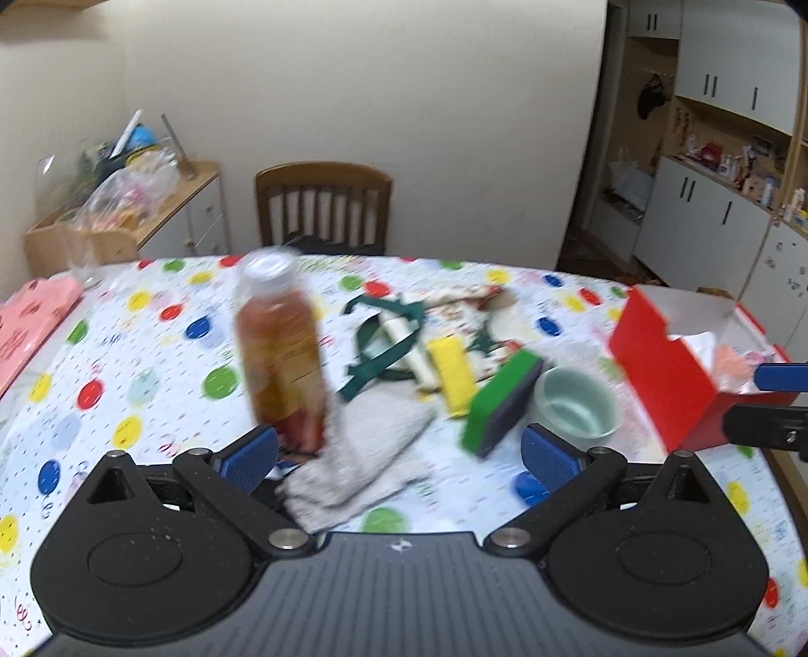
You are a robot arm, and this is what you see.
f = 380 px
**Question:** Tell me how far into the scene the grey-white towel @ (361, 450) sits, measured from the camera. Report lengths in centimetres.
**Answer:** Looks like 31.4 centimetres.

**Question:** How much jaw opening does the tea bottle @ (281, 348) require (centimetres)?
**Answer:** 6.0 centimetres, roughly.

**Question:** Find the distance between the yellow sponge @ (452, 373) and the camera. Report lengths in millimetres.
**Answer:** Somewhere near 398 millimetres.

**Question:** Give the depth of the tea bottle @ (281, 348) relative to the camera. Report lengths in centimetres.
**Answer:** That's 25.0 centimetres.

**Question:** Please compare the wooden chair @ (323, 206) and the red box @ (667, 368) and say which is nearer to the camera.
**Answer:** Closer: the red box

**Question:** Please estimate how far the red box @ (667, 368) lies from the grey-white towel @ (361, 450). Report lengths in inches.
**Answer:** Best guess: 14.2 inches.

